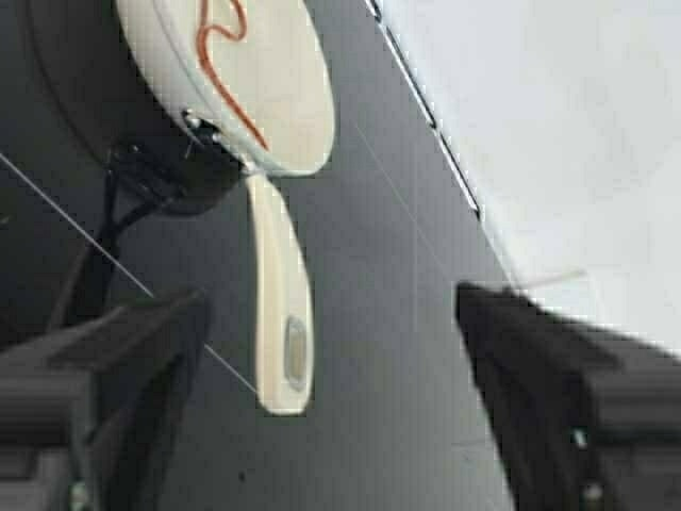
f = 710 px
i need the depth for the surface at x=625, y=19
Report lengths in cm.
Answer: 73.7 cm
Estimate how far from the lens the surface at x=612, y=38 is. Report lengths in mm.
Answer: 748 mm
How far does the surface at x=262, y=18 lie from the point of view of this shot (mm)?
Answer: 425 mm
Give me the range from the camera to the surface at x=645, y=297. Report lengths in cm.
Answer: 95.9 cm
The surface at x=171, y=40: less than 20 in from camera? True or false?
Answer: true
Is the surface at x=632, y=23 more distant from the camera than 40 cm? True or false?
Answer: true
